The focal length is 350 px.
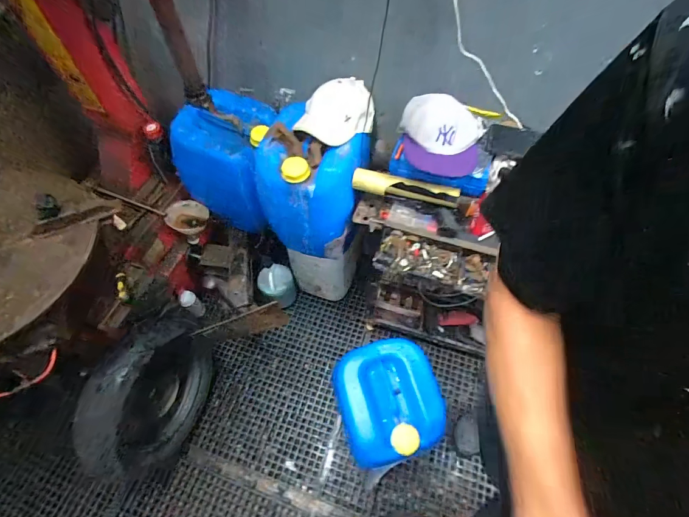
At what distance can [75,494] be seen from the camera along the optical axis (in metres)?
1.252

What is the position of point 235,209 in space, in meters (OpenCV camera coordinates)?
(-0.390, -0.176, 1.242)

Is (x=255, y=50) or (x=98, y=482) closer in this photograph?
(x=255, y=50)

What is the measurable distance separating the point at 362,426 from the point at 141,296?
78.3 centimetres

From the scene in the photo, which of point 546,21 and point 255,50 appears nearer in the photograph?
point 546,21

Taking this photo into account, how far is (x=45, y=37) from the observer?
888 millimetres

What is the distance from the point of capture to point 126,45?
3.189 ft

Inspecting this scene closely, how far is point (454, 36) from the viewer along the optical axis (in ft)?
2.676

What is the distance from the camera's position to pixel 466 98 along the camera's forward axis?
3.479 ft

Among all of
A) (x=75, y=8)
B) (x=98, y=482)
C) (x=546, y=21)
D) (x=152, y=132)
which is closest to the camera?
(x=546, y=21)

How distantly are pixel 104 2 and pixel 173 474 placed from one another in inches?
56.96

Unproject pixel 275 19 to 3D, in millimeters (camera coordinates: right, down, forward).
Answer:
(-182, -635, 920)

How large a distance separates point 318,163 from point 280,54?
1.382 feet

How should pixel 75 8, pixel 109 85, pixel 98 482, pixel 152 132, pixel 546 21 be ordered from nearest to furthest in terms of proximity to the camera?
pixel 546 21, pixel 75 8, pixel 109 85, pixel 152 132, pixel 98 482

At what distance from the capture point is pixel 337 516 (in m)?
1.160

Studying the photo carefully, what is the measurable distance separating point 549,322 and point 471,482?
1.158 m

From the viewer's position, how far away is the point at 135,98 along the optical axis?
1.065m

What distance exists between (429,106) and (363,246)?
16.88 inches

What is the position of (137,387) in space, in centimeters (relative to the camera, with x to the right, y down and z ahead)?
(-73.6, 45.8, 122.7)

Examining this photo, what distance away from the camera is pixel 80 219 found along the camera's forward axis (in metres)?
0.921

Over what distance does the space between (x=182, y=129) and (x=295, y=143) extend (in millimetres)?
349

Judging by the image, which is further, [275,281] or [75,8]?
[275,281]

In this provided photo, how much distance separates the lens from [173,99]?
1.133 m
